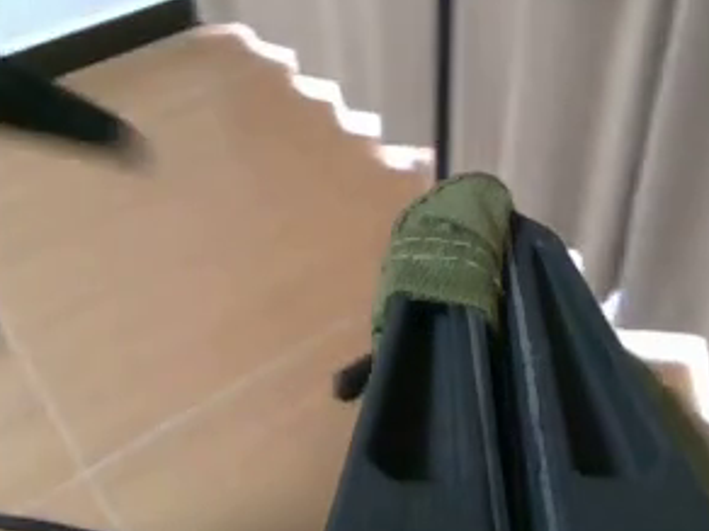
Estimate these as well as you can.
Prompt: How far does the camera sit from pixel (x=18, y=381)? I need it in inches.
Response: Approximately 49.5 inches.

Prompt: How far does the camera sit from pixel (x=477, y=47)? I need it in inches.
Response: Approximately 43.9 inches.

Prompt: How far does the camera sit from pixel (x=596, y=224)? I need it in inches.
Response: Approximately 43.7 inches.

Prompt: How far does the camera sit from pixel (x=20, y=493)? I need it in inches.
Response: Approximately 44.1 inches.

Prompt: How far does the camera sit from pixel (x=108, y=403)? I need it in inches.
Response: Approximately 47.6 inches.

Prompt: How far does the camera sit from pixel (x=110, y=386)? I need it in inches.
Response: Approximately 48.4 inches.

